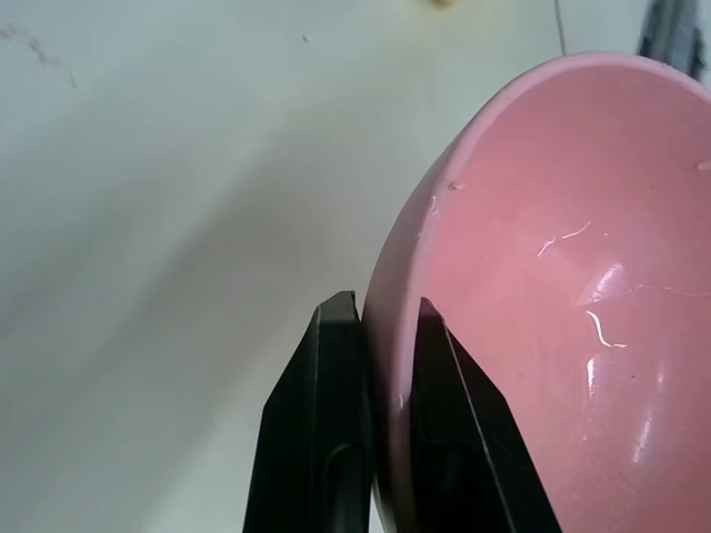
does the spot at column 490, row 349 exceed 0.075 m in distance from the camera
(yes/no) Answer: yes
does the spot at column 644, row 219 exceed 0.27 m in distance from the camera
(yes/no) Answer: no
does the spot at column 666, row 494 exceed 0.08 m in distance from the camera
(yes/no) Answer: yes
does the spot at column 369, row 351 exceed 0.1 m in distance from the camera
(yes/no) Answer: no
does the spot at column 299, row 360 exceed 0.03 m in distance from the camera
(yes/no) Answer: yes
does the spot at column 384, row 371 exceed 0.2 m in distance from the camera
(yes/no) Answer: no
